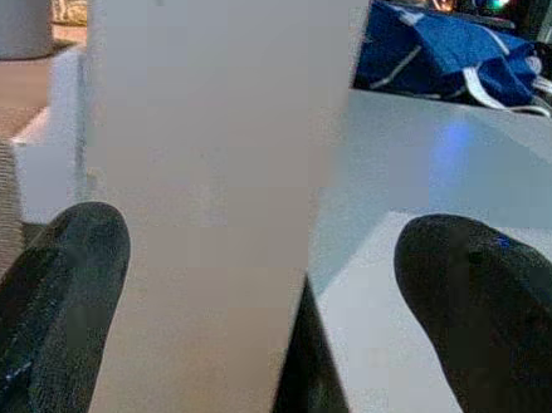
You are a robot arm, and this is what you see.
Who's farther from the camera here, the white pillar at (214, 157) or the point at (504, 409)? Answer in a sentence.
Answer: Depth comparison of the white pillar at (214, 157) and the point at (504, 409): the farther is the white pillar at (214, 157).
Tell me the distance from the viewpoint to the point at (210, 246). (Unit: mm) Answer in a sentence.
Answer: Relative to the camera, the point at (210, 246) sits at a depth of 197 mm.
What's nearer the camera in this picture, the point at (214, 99) or the point at (59, 256)? Answer in a sentence.
Answer: Of the point at (214, 99) and the point at (59, 256), the one in front from the camera's view is the point at (59, 256).
Estimate the distance that separates the point at (59, 256) and the white pillar at (214, 157). (Unit: mm) Answer in a sentence.
Answer: The estimated distance from the white pillar at (214, 157) to the point at (59, 256) is 112 mm.
Work out how far the point at (147, 4) is from the camera's viewpoint. (Unit: mm) Answer in a sentence.
Answer: The range from the camera to the point at (147, 4) is 157 mm.
how far away is the point at (210, 246) from the point at (214, 99)
(Unit: mm) Answer in a sentence.
Answer: distance from the point at (214, 99) to the point at (210, 246) is roughly 58 mm
Checking: how far is the point at (147, 4) from the point at (92, 74), in mm? Answer in a sentence.
Answer: distance from the point at (147, 4) to the point at (92, 74) is roughly 30 mm
From where this photo was taken, how far away is the point at (92, 74), in mm? Answer in a sentence.
Answer: The distance between the lens and the point at (92, 74) is 165 mm.
